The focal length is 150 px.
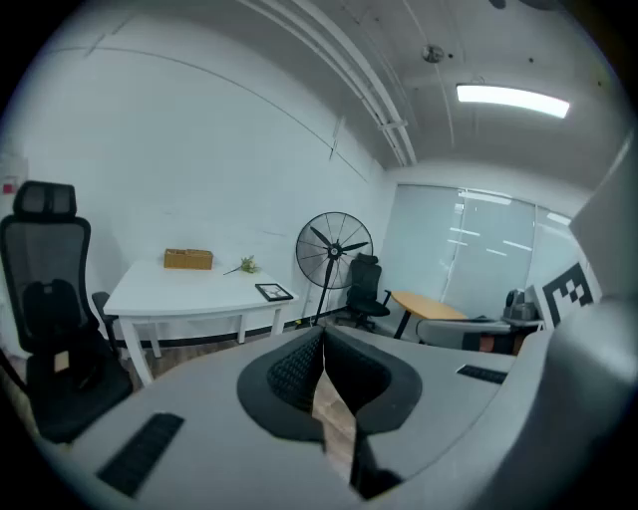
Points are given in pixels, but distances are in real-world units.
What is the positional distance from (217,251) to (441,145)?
133.82 inches

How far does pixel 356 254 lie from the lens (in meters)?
2.27

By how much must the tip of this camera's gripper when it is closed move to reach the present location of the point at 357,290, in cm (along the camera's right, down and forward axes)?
(50.0, 45.9, 193.6)

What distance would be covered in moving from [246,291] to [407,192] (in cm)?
260.3

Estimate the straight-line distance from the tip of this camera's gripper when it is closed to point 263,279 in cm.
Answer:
96.6

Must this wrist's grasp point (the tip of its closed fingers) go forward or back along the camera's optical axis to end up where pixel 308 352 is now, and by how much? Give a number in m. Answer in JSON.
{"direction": "back", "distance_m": 0.025}

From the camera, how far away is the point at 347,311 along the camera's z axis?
2.45 m

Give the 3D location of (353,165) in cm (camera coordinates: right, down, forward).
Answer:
(42.0, -115.6, 177.6)

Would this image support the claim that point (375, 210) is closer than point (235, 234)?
No

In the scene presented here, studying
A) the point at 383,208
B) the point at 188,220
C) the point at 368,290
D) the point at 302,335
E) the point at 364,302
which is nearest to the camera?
the point at 302,335

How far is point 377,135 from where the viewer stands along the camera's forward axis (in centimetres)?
200.9

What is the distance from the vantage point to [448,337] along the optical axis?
0.11 metres

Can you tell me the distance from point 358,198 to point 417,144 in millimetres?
1643

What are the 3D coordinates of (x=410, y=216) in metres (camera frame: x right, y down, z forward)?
(1.394, -0.588, 2.120)

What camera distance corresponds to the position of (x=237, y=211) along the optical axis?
3.296ft

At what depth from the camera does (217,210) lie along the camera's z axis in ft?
2.97

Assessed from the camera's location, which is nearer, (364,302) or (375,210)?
(364,302)

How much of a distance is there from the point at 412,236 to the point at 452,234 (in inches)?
23.04

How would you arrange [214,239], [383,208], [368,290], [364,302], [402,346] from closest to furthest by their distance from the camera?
[402,346], [214,239], [364,302], [368,290], [383,208]

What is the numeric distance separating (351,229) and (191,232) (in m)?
1.32

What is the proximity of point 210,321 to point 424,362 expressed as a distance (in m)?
1.47

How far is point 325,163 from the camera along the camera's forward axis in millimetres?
1456

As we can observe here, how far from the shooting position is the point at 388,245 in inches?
90.37

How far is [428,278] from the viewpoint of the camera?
187.3 cm

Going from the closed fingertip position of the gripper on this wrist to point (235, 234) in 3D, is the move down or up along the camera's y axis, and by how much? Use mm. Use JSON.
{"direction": "up", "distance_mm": 201}

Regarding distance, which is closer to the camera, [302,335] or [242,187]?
[302,335]

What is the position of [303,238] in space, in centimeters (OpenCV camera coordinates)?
(-17.4, -15.4, 146.8)
